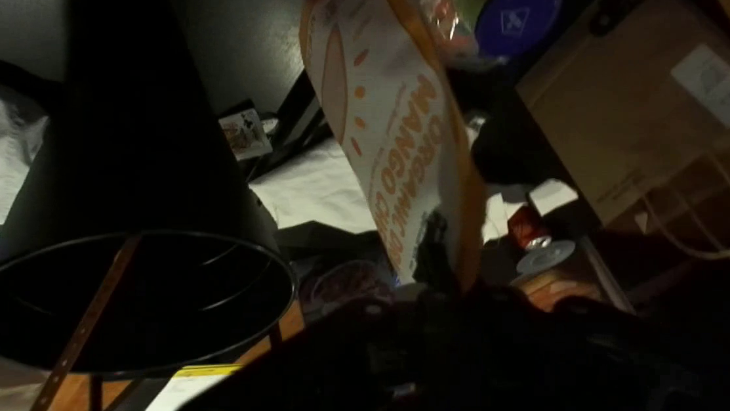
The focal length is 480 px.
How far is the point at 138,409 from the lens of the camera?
8.525ft

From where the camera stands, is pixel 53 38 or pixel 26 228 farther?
pixel 53 38

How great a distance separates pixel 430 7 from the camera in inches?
21.28

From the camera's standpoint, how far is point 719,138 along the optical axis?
0.657m

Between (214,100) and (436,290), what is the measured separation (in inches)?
22.19

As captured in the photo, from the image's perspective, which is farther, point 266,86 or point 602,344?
point 266,86

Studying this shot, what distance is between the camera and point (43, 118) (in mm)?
523

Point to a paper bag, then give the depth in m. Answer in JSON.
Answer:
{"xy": [643, 93], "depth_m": 0.678}

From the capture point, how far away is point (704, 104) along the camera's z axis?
25.60 inches

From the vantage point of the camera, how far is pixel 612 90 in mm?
694

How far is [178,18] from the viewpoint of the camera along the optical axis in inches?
20.65

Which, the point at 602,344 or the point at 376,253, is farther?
the point at 376,253

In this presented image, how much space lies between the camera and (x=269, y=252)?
0.458m

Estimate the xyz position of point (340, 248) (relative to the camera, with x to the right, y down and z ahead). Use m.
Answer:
(-0.055, 0.094, 1.045)

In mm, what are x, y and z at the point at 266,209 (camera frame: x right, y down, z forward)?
(-162, 7, 789)

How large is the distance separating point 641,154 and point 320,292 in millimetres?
607

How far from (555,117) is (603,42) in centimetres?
12.0

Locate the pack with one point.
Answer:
[389, 119]

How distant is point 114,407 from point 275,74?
8.772ft
